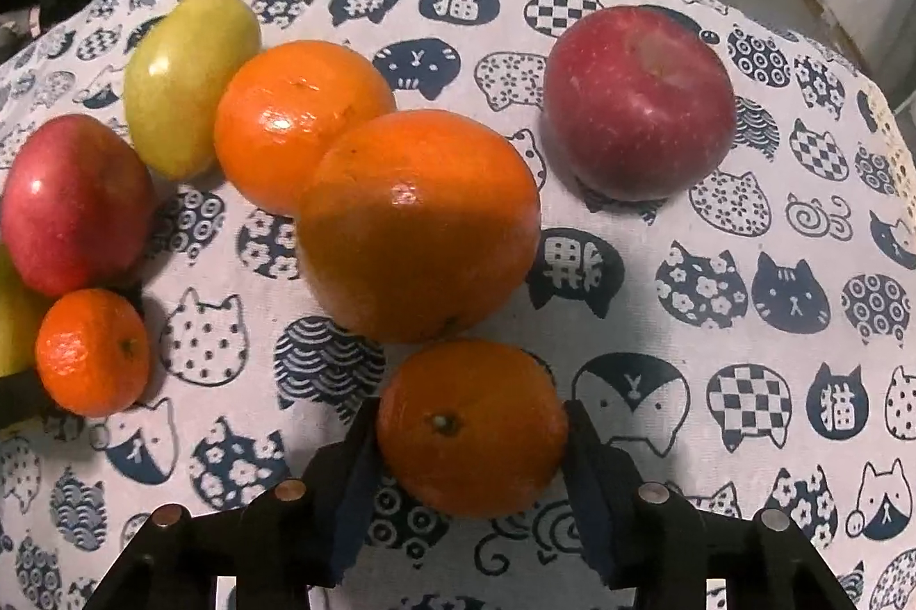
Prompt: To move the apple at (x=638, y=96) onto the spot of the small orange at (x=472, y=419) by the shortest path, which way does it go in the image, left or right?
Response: Left.

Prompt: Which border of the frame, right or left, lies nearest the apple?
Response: Right.

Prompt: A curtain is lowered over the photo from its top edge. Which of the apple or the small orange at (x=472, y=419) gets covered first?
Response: The apple.

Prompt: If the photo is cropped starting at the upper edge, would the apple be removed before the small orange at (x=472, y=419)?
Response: Yes.

